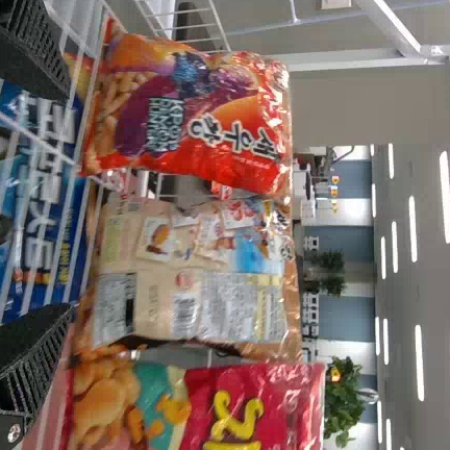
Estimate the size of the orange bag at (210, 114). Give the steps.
True size ≈ 18.9 cm
Endpoints: (95, 101), (289, 124)
Size in pixels = √((289 - 95)² + (124 - 101)²) = 195 px
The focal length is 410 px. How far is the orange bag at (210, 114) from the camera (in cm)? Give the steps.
Distance = focal length · true size / size in pixels = 410 · 18.9 / 195 = 39.7 cm
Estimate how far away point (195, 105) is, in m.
0.37
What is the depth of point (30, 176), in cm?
38.2
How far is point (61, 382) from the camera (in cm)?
33.8
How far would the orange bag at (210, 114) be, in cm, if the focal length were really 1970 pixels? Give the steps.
Distance = focal length · true size / size in pixels = 1970 · 18.9 / 195 = 190.9 cm
